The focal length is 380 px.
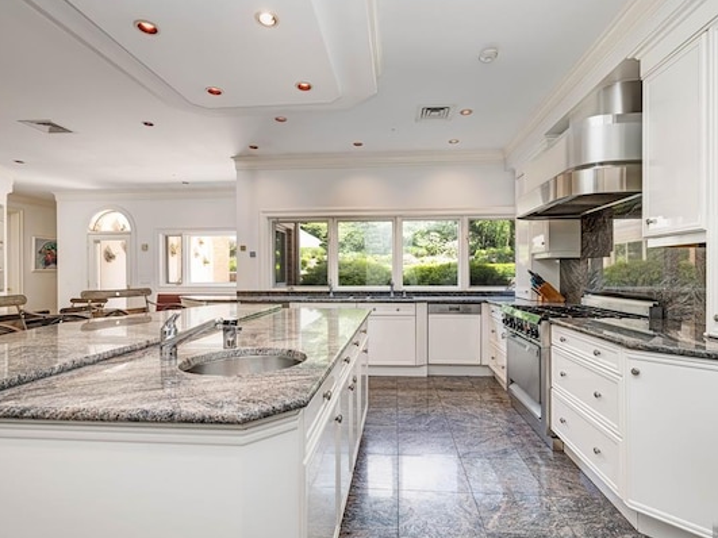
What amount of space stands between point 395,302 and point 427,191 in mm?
1526

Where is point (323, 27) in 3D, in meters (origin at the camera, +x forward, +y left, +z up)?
(2.17, 0.19, 1.35)

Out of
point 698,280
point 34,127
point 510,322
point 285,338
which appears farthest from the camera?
point 34,127

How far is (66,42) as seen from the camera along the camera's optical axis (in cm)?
257

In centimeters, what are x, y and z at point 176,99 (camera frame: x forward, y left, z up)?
(312, 145, 135)

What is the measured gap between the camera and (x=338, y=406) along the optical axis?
160cm

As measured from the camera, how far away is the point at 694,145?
69.9 inches

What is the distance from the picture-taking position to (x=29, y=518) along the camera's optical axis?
0.95 m

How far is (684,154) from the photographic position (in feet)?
6.03

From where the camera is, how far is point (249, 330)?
2.10m

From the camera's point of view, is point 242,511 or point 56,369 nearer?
point 242,511

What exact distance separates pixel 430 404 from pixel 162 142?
4.25 meters

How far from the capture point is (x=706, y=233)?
1725 millimetres

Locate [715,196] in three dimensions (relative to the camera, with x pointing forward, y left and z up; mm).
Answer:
(1665, -1574, 318)

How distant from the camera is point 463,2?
2167 mm

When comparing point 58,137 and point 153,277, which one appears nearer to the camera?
point 58,137

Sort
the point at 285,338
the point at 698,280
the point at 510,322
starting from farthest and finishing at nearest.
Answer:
the point at 510,322 → the point at 698,280 → the point at 285,338

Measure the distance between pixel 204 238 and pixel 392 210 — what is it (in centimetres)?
426

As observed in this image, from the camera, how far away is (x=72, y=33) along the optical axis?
7.74 feet

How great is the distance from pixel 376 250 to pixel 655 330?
138 inches

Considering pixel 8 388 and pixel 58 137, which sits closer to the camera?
pixel 8 388

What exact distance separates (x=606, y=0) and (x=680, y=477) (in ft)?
8.09

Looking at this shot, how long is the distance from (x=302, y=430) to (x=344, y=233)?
4.38 metres
